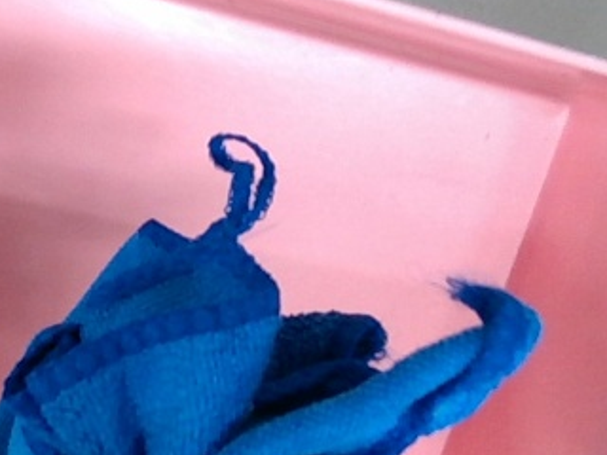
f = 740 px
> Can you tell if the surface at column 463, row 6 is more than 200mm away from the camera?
Yes.
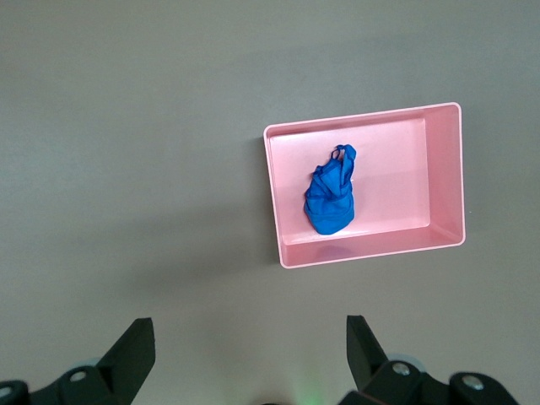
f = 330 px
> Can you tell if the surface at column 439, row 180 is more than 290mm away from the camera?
Yes.
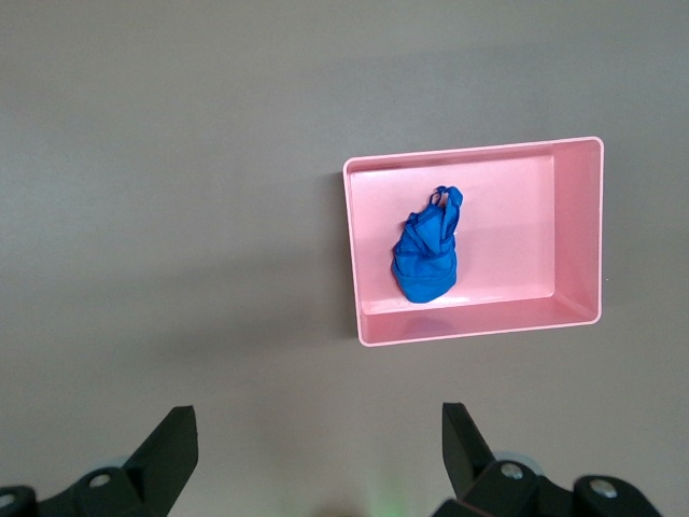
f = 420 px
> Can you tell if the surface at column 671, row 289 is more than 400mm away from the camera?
Yes.
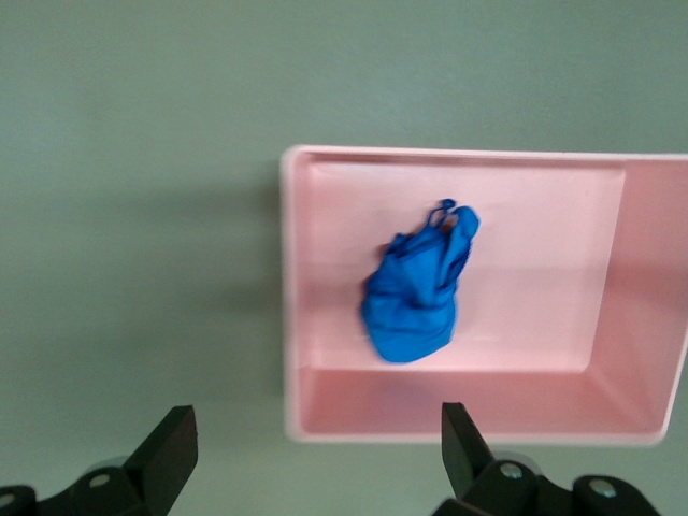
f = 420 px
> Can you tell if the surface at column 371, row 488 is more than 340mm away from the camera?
Yes.
